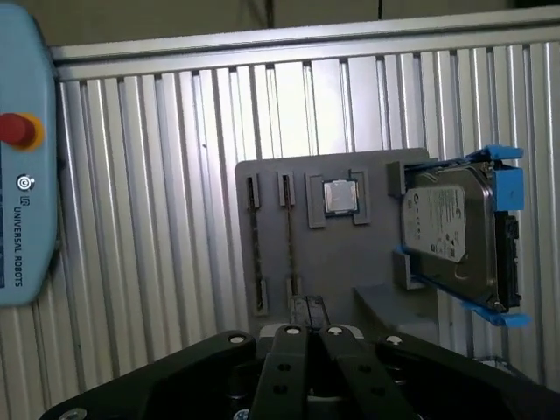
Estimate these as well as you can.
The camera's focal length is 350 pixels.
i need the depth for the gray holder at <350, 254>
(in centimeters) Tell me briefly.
36.8 centimeters from the camera.
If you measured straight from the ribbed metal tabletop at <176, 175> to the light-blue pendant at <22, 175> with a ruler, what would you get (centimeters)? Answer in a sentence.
My estimate is 14.5 centimeters.
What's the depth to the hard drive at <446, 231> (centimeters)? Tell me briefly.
Roughly 27.4 centimeters from the viewpoint.
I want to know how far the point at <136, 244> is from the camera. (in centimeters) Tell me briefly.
Somewhere near 37.4 centimeters.
